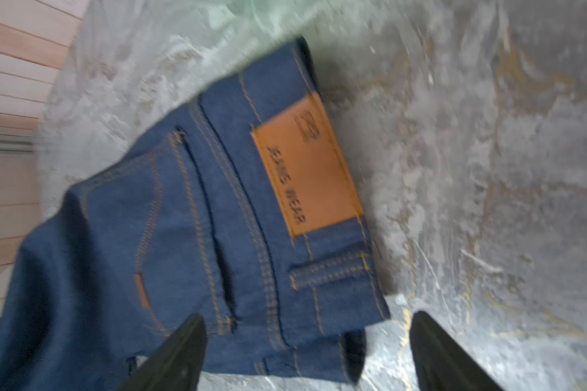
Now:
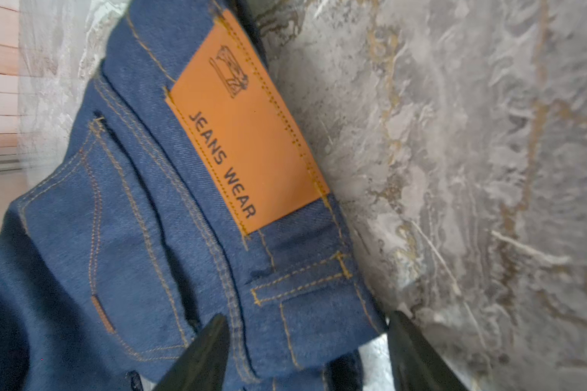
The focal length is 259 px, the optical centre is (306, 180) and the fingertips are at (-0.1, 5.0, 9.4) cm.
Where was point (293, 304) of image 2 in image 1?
[324, 288]
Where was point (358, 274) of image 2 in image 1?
[374, 270]
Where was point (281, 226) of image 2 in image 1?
[323, 232]
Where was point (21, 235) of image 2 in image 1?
[76, 214]
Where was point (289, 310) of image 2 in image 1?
[320, 292]
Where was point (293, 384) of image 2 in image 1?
[313, 351]
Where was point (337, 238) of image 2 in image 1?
[363, 244]
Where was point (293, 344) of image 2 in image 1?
[321, 317]
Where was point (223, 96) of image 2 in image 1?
[298, 140]
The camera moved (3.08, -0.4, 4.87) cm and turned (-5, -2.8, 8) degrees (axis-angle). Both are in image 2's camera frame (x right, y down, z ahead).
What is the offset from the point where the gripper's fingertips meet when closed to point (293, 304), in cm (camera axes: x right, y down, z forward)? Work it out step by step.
In image 1: (324, 288)
Lens distortion: small
Without the rotation = (324, 288) rotated by (5, 2.8, -8) degrees = (349, 259)
Parallax in x = 349 − 293 = 56 px
Pixels from centre = 349 − 306 = 43 px
Depth = (focal length × move right − pixels from centre × move ahead) / parallax = (259 × 3.08 − 43 × 4.87) / 56 = (797.72 − 209.41) / 56 = 588.31 / 56 = 10.5 cm
Right of the camera ≈ -0.5 cm
Down from the camera ≈ 4.7 cm
From the fingertips = (right, down, depth) − fingertips = (-0.5, 4.7, 10.5) − (-0.1, 5.0, 9.4) = (-0.4, -0.3, 1.1) cm
Between the fingers? maybe
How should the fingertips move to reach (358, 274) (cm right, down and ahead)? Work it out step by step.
In image 1: (374, 270)
Lens distortion: small
Without the rotation = (374, 270) rotated by (5, 2.8, -8) degrees = (396, 236)
Parallax in x = 396 − 358 = 38 px
Pixels from centre = 396 − 306 = 90 px
Depth = (focal length × move right − pixels from centre × move ahead) / parallax = (259 × 3.08 − 90 × 4.87) / 38 = (797.72 − 438.3) / 38 = 359.42 / 38 = 9.5 cm
Right of the camera = (x − centre x) × depth / focal length = (358 − 306) × 9.5 / 259 = 1.9 cm
Down from the camera = (y − centre y) × depth / focal length = (274 − 180) × 9.5 / 259 = 3.4 cm
From the fingertips = (right, down, depth) − fingertips = (1.9, 3.4, 9.5) − (-0.1, 5.0, 9.4) = (2.0, -1.6, 0.1) cm
Between the fingers? maybe
